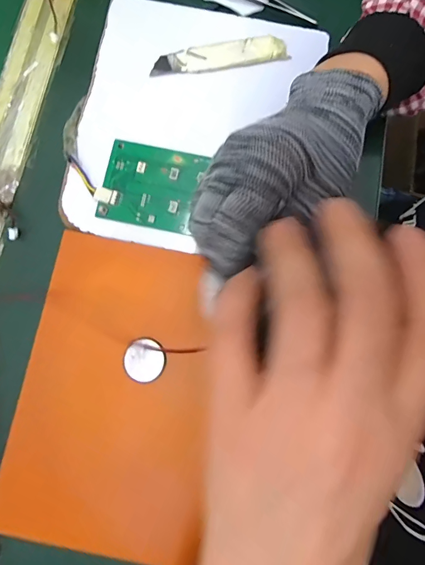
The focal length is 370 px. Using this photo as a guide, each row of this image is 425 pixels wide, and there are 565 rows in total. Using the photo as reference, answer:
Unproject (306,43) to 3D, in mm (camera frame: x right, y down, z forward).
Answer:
(81, -210, 289)

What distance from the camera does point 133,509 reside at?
0.921ft

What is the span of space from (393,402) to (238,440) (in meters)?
0.053

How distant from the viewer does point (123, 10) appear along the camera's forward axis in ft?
0.928

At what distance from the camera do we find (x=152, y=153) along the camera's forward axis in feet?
0.926

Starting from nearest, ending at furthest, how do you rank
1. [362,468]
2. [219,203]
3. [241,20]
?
[362,468] → [219,203] → [241,20]

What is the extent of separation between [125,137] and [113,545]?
283mm

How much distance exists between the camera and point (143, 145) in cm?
28.3

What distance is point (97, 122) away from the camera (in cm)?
28.2

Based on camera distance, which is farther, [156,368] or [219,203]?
[156,368]

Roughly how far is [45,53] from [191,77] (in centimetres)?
13.9

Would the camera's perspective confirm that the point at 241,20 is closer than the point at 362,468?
No

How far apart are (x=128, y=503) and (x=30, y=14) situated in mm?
406

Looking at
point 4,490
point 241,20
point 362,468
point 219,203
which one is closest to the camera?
point 362,468

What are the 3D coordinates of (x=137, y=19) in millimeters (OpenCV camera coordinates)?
(-65, -230, 284)

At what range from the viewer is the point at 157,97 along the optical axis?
0.283 m

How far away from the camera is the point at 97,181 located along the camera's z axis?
0.917ft

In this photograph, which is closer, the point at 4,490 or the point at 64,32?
the point at 4,490

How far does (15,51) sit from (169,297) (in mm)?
261

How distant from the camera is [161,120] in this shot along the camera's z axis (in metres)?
0.282

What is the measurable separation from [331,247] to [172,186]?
0.171 meters

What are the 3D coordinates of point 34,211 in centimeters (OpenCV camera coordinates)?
(-15.1, -6.4, 30.8)

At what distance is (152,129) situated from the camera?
0.928 ft
